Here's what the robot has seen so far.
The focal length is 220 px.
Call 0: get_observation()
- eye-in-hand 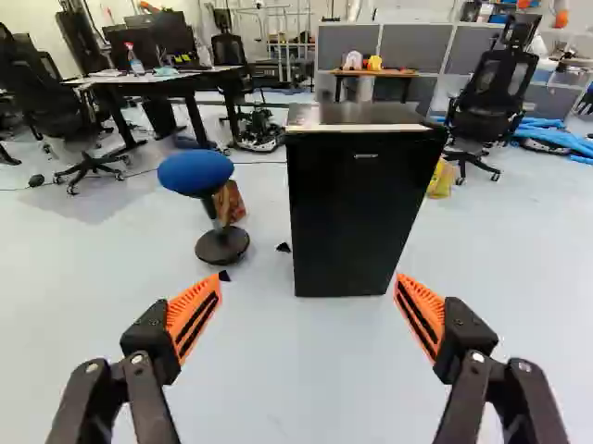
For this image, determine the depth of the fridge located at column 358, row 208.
77.0 cm
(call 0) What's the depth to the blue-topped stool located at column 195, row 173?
92.4 cm
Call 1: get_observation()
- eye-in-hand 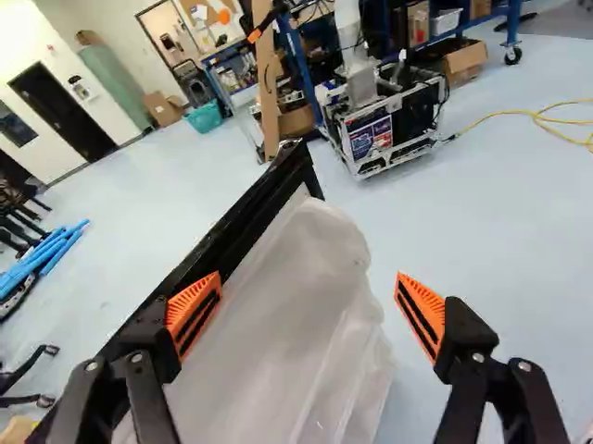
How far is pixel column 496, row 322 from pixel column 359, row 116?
107.4 cm
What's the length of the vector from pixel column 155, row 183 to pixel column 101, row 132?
423.1 cm
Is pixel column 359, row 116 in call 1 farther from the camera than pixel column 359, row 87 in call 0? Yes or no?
no
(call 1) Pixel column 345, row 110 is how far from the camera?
129.9 cm
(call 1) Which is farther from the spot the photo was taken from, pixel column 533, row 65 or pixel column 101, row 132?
pixel column 101, row 132
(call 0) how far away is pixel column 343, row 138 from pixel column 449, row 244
117.0 cm
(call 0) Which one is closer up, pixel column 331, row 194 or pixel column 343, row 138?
pixel column 343, row 138
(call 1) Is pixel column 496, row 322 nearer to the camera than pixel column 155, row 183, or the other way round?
pixel column 496, row 322
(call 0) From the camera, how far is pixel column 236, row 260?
129.6 cm
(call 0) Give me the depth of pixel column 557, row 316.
103.1 cm
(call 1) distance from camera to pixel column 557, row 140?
115.9 cm
